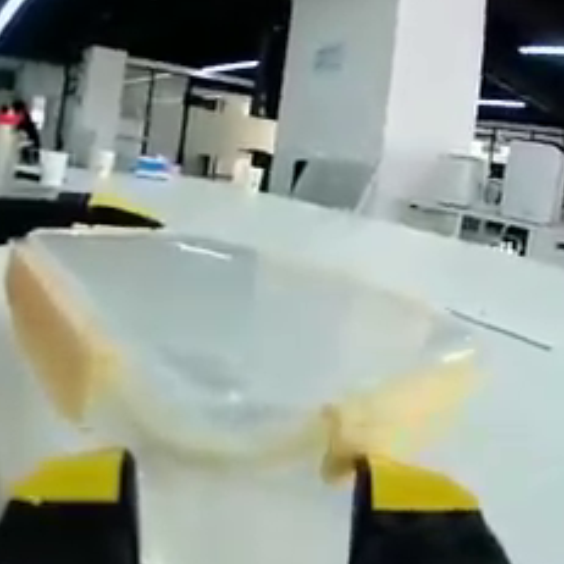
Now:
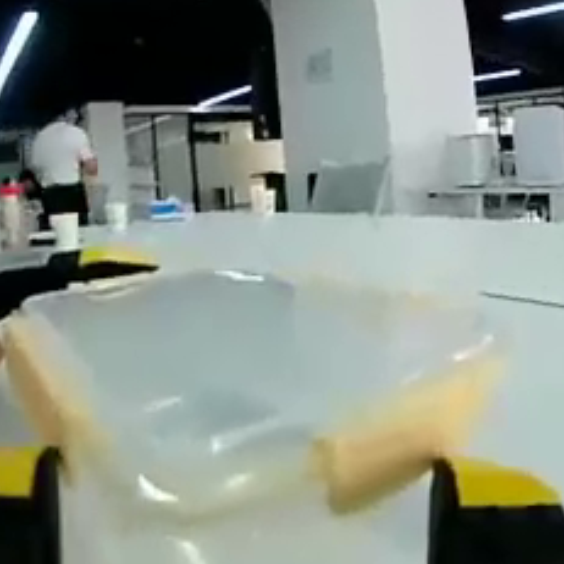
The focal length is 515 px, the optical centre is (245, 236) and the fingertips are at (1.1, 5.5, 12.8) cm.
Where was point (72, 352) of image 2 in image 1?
[85, 290]
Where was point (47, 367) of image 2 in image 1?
[66, 300]
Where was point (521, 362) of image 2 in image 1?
[490, 380]
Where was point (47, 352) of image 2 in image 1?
[62, 286]
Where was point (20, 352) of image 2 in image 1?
[33, 281]
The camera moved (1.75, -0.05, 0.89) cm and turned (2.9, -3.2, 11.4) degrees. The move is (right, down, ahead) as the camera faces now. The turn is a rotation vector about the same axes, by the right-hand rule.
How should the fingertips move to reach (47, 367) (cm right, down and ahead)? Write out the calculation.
Same point in image 1: (66, 300)
Lens distortion: too large to triangulate
Depth by eye ≈ 14.0 cm
Right of the camera ≈ -5.8 cm
Down from the camera ≈ 3.8 cm
Offset = (right, down, depth) - fingertips = (-5.8, 3.8, 14.0) - (1.1, 5.5, 12.8) = (-6.9, -1.7, 1.2) cm
Between the fingers? no
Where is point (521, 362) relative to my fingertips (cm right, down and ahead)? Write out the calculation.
Same point in image 1: (490, 380)
Lens distortion: too large to triangulate
Depth by eye ≈ 30.7 cm
Right of the camera ≈ 18.8 cm
Down from the camera ≈ 8.6 cm
Offset = (right, down, depth) - fingertips = (18.8, 8.6, 30.7) - (1.1, 5.5, 12.8) = (17.7, 3.1, 17.9) cm
Between the fingers? no
